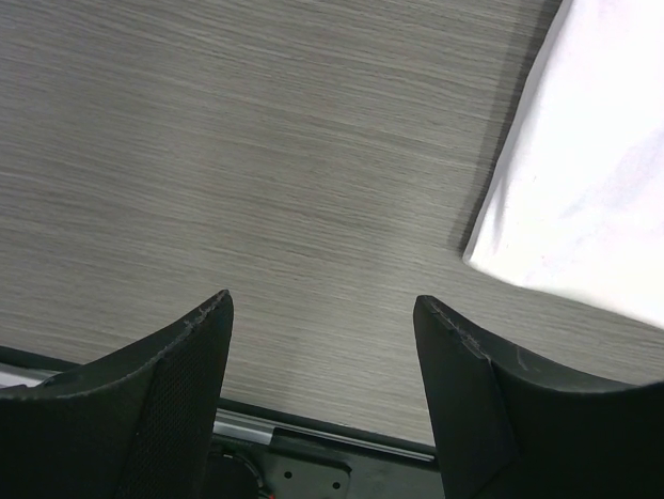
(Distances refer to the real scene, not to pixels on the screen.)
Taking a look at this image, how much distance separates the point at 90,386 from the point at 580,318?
0.343 meters

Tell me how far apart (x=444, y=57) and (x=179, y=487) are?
0.302 m

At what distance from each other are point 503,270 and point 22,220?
362mm

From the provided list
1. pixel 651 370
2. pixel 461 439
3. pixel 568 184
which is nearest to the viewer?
pixel 461 439

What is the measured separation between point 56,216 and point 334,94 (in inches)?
9.04

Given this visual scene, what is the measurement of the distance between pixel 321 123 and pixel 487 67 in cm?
12.5

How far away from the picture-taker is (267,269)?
12.61 inches

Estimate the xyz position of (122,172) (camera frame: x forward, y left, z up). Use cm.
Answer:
(31.3, 15.7, 5.7)

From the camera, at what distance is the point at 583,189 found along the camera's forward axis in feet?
0.962

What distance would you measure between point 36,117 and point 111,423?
33.0 centimetres

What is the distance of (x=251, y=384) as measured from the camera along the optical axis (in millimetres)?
333

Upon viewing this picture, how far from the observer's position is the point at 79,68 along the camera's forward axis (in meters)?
0.304

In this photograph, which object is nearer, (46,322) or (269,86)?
(269,86)

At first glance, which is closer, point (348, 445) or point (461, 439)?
point (461, 439)

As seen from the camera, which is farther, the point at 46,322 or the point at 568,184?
the point at 46,322

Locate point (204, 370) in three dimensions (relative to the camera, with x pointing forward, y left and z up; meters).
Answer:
(0.114, 0.035, -0.033)

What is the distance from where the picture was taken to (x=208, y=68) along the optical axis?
0.991 feet

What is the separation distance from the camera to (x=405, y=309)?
0.322m

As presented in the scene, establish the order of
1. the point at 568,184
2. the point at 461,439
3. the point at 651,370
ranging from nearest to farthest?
1. the point at 461,439
2. the point at 568,184
3. the point at 651,370

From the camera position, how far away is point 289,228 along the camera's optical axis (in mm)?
316

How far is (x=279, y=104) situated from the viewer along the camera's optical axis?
0.304m

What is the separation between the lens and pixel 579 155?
0.290 m

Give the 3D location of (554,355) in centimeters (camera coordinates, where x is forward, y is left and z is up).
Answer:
(32.3, -17.4, -8.3)
